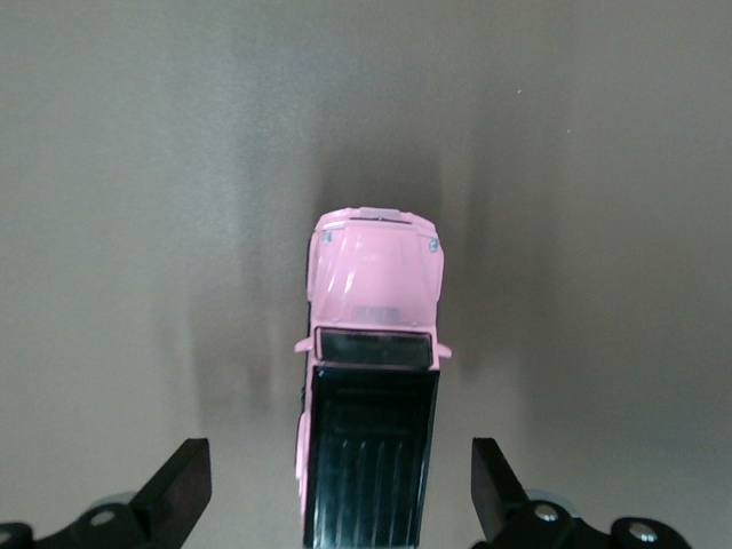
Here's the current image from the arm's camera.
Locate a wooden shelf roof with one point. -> Not in view
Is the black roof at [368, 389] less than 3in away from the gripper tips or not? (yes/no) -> Yes
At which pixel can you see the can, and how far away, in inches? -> No can in view
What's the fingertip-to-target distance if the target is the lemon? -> Not in the image
